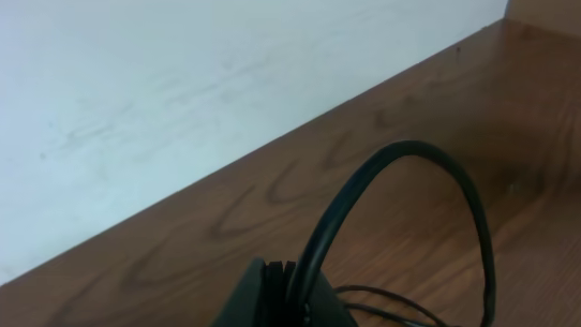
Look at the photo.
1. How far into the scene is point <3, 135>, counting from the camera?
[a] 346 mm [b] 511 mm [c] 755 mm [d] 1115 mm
[a] 346 mm
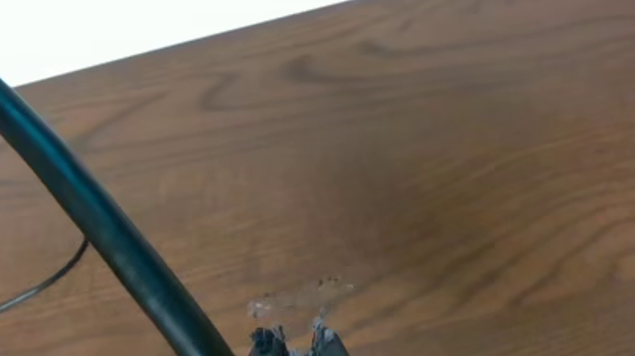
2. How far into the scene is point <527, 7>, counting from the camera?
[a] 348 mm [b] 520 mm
[b] 520 mm
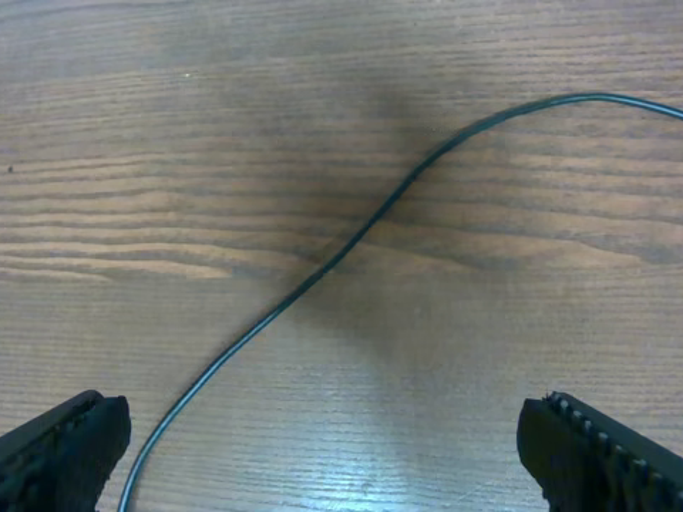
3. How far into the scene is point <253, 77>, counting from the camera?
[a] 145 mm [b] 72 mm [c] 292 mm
[c] 292 mm
